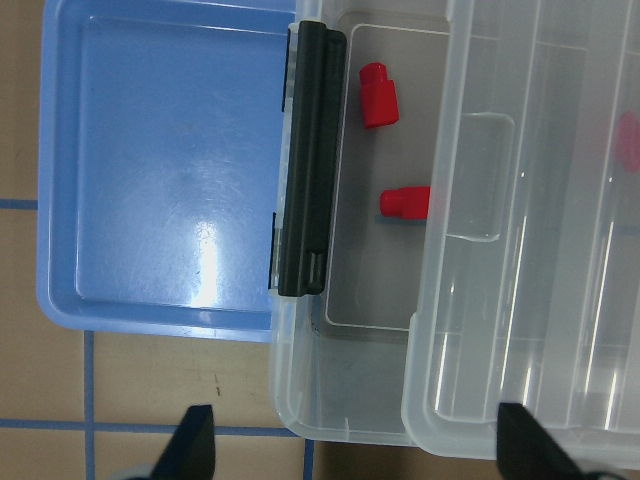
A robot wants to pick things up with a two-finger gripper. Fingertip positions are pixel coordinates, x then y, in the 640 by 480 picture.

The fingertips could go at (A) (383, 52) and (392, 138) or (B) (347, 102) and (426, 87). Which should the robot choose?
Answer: A

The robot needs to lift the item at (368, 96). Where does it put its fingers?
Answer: [[362, 61], [387, 133]]

